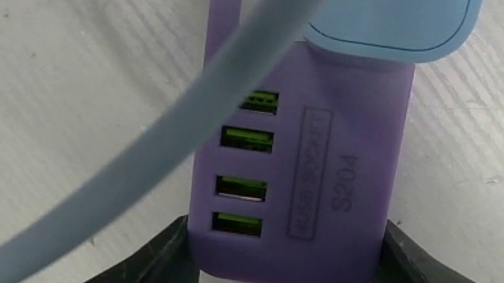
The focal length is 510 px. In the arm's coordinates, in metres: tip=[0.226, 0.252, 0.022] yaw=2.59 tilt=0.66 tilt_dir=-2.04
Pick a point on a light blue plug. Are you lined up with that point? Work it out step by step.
Light blue plug: at (406, 5)
Spot straight below the gripper: (285, 229)
Error right in the picture ≈ 0.025 m
Error up in the picture ≈ 0.058 m
Picture right, in the arm's axes = (cos(yaw), sin(yaw)) = (cos(2.59), sin(2.59)) = (-0.852, 0.524)
Picture up, in the arm's axes = (-sin(yaw), cos(yaw)) = (-0.524, -0.852)
Move = error right · picture right + error up · picture up = 0.025 · (-0.852, 0.524) + 0.058 · (-0.524, -0.852) = (-0.052, -0.036) m
Target = tip + move = (0.226, 0.252) + (-0.052, -0.036) = (0.174, 0.216) m
Distance to move = √((-0.052)² + (-0.036)²) = 0.063 m
Lined up (within 0.02 m)? 0.063 ≥ 0.02, so no
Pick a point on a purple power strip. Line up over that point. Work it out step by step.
Purple power strip: at (329, 166)
Spot straight below the gripper: (285, 229)
Error right in the picture ≈ 0.013 m
Error up in the picture ≈ 0.023 m
Picture right, in the arm's axes = (cos(yaw), sin(yaw)) = (cos(2.59), sin(2.59)) = (-0.852, 0.524)
Picture up, in the arm's axes = (-sin(yaw), cos(yaw)) = (-0.524, -0.852)
Move = error right · picture right + error up · picture up = 0.013 · (-0.852, 0.524) + 0.023 · (-0.524, -0.852) = (-0.023, -0.013) m
Target = tip + move = (0.226, 0.252) + (-0.023, -0.013) = (0.203, 0.239) m
Distance to move = √((-0.023)² + (-0.013)²) = 0.026 m
Lined up to begin with (within 0.02 m)? 0.026 ≥ 0.02, so no
